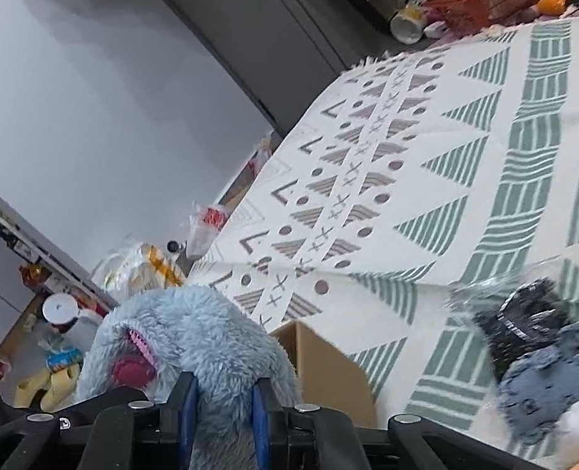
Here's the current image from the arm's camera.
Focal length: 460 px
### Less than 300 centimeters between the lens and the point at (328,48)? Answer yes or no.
yes

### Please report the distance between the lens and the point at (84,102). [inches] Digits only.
51.9

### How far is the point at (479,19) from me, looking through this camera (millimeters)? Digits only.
554

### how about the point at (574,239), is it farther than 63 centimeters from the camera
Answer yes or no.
no

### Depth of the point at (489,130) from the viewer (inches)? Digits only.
17.1

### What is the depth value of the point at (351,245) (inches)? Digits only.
18.2

